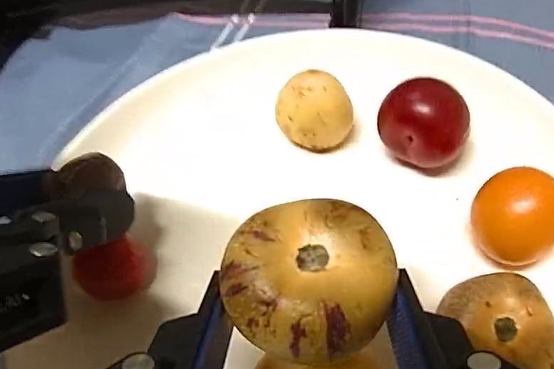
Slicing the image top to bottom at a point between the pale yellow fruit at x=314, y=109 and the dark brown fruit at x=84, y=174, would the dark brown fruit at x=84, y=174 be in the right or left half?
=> Left
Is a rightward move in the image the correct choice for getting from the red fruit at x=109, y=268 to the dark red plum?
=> Yes
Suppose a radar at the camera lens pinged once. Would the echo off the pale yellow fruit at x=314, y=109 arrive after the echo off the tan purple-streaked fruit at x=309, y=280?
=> Yes
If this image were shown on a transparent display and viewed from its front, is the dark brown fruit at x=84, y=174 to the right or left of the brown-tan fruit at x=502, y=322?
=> Left
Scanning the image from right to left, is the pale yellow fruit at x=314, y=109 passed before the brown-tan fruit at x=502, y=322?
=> No
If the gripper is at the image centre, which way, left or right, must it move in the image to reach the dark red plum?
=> Right
